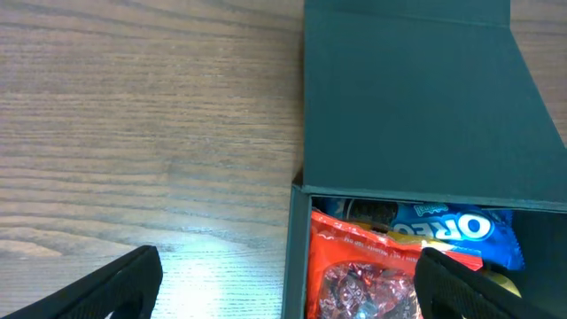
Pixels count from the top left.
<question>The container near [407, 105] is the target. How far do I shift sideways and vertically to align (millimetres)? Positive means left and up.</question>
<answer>[-93, 13]</answer>
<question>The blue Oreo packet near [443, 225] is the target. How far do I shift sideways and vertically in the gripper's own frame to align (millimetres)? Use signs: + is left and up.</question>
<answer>[-126, -75]</answer>
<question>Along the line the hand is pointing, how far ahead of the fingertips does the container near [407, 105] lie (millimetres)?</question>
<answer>143</answer>
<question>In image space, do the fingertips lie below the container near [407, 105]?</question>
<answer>yes</answer>
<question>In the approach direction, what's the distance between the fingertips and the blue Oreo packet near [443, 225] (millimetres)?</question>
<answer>112</answer>
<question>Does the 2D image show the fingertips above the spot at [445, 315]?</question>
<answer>yes</answer>
